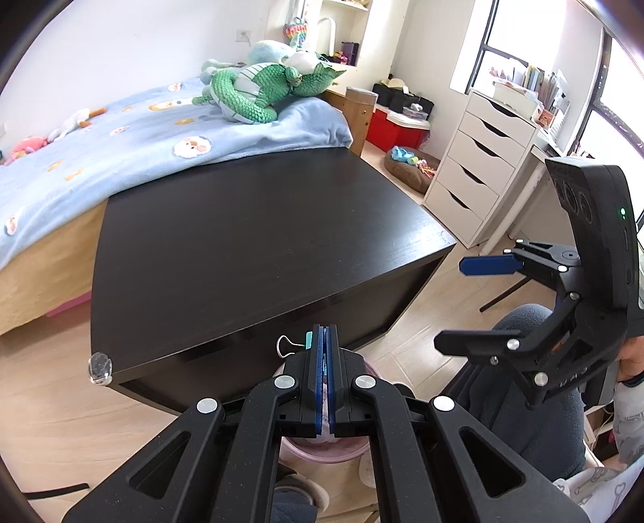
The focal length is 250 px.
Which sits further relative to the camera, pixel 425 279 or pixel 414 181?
pixel 414 181

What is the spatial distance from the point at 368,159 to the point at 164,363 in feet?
5.09

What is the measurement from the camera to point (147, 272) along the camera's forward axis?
265 millimetres

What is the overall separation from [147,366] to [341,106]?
71.7 centimetres

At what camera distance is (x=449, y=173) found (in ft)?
3.27

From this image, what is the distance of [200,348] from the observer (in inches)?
9.04

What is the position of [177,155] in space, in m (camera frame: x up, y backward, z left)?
(0.242, -0.406, 0.306)

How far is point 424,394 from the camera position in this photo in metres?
0.60

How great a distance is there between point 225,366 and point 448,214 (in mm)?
1156

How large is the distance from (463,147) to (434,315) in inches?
29.49

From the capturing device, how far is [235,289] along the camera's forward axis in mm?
275

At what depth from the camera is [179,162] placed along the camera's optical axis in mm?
407

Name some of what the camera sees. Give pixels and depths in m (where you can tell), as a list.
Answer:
- green plush toy (258,93): 0.487 m
- black table (242,241): 0.325 m
- teal binder clip (308,340)

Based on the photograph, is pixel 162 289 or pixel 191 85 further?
pixel 191 85

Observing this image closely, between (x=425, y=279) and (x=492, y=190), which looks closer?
(x=425, y=279)

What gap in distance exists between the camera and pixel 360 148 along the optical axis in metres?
0.63

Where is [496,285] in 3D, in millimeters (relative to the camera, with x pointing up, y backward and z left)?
(-59, -938, -786)

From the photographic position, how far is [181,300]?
0.25m
